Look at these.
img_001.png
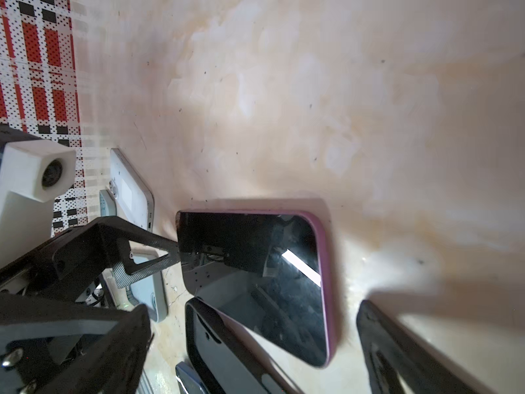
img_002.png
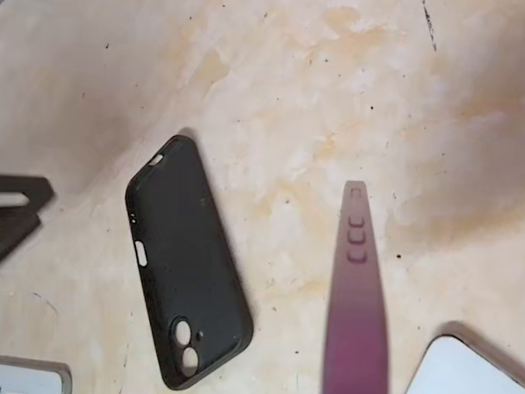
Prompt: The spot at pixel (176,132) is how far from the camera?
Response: 0.390 m or so.

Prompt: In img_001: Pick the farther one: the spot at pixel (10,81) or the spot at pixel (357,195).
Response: That's the spot at pixel (10,81).

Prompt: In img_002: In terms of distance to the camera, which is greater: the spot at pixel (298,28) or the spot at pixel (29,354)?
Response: The spot at pixel (29,354), I'd say.

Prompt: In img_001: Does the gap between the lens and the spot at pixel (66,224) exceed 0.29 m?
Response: Yep

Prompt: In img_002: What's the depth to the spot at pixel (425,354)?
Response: I'd say 0.233 m.

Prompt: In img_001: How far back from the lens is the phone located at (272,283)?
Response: The camera is 0.122 m from the phone located at (272,283).

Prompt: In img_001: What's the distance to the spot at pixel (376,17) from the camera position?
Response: Somewhere near 0.081 m.

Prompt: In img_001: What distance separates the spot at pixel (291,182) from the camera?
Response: It's roughly 0.116 m from the lens.

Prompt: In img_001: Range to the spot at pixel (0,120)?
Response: The depth is 0.446 m.

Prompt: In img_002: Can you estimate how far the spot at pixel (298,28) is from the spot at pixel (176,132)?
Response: Looks like 0.121 m.

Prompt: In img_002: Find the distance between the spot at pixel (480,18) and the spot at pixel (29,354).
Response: About 0.444 m.

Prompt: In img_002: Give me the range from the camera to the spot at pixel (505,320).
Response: Maybe 0.216 m.

